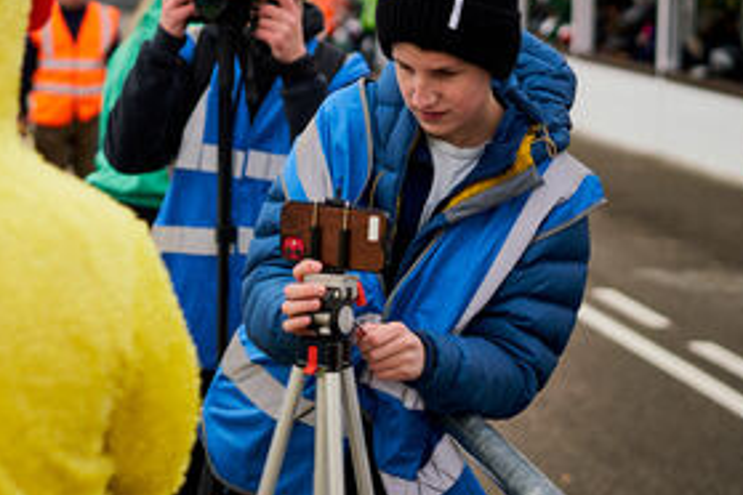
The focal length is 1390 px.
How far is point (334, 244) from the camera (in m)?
2.389
